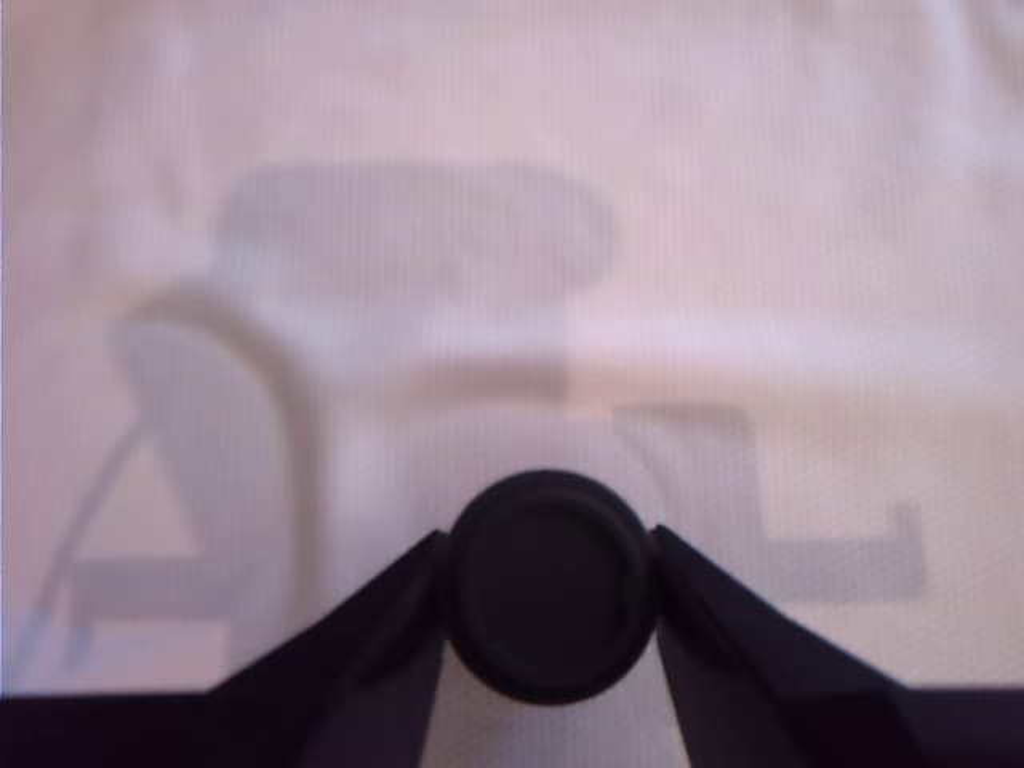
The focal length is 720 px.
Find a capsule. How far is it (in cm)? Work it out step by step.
Location: (552, 586)
Edge pixels: (552, 471), (552, 704)
Size in pixels = 704 - 471 = 233 px
Real size ~ 3.4 cm
Distance from the camera = focal length * real size / size in pixels = 720 * 3.4 / 233 = 10.5 cm
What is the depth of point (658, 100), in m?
0.182
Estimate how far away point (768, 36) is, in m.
0.186
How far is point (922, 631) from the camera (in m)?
0.155
